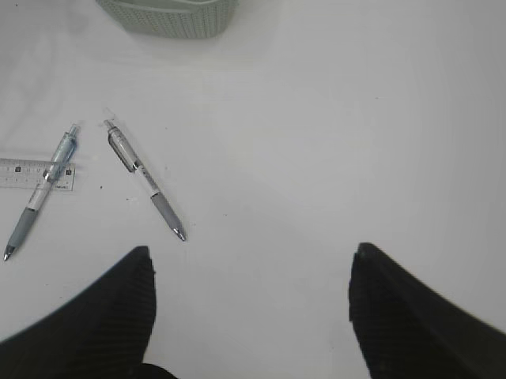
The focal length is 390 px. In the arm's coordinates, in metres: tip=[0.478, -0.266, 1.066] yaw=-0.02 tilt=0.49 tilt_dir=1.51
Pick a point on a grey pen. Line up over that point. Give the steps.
Grey pen: at (118, 142)
Spot straight below the gripper: (240, 215)
Gap right in the picture ≈ -0.125 m
Gap up in the picture ≈ 0.077 m
Picture right, in the arm's axes = (cos(yaw), sin(yaw)) = (cos(-0.02), sin(-0.02)) = (1.000, -0.020)
Picture up, in the arm's axes = (-sin(yaw), cos(yaw)) = (0.020, 1.000)
Move = gap right · picture right + gap up · picture up = -0.125 · (1.000, -0.020) + 0.077 · (0.020, 1.000) = (-0.123, 0.080) m
New position = tip + move = (0.478, -0.266) + (-0.123, 0.080) = (0.355, -0.186) m
Length of the move = √((-0.123)² + 0.080²) = 0.147 m
Lined up already (within 0.02 m)? 0.147 ≥ 0.02, so no
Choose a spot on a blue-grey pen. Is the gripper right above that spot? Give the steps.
Blue-grey pen: at (66, 149)
Spot straight below the gripper: (240, 215)
Gap right in the picture ≈ -0.180 m
Gap up in the picture ≈ 0.070 m
Picture right, in the arm's axes = (cos(yaw), sin(yaw)) = (cos(-0.02), sin(-0.02)) = (1.000, -0.020)
Picture up, in the arm's axes = (-sin(yaw), cos(yaw)) = (0.020, 1.000)
Move = gap right · picture right + gap up · picture up = -0.180 · (1.000, -0.020) + 0.070 · (0.020, 1.000) = (-0.179, 0.074) m
New position = tip + move = (0.478, -0.266) + (-0.179, 0.074) = (0.299, -0.192) m
Length of the move = √((-0.179)² + 0.074²) = 0.194 m
Lined up (within 0.02 m)? 0.194 ≥ 0.02, so no
